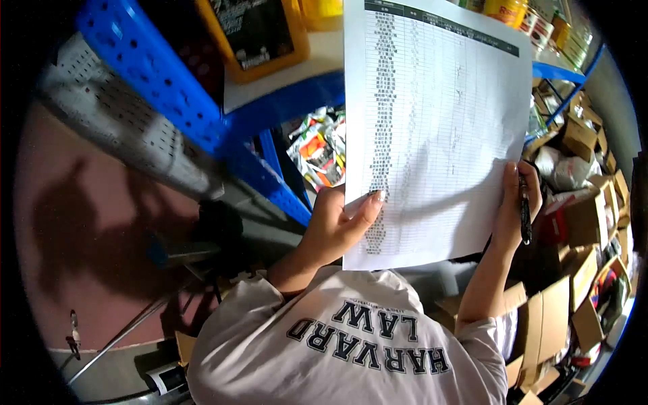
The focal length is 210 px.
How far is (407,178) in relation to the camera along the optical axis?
190 mm

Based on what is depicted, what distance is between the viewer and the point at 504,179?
179 millimetres

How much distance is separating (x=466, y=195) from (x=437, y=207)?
38 millimetres

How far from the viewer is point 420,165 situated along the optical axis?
18.4 cm

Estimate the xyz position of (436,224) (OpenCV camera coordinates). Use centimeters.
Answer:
(11.5, 2.2, 20.5)

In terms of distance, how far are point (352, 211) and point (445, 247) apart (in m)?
0.126

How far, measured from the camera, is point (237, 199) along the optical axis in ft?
4.884

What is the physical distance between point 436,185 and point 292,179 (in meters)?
0.541

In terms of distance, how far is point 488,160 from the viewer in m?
0.176

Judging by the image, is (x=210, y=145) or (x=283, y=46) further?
(x=210, y=145)

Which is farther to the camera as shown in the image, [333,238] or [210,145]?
[210,145]

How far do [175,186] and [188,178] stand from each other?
0.360 feet

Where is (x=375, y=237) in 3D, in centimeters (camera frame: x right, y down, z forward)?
(4.7, 3.4, 21.4)

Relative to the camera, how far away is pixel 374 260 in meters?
0.223

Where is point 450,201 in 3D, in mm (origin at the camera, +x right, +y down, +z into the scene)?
(127, -4, 195)

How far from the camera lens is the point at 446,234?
0.694ft

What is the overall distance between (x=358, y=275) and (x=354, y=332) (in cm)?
21.4

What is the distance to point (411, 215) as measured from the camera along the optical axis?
0.659 feet

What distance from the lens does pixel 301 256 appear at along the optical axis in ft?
0.748

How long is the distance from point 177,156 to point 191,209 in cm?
35.6
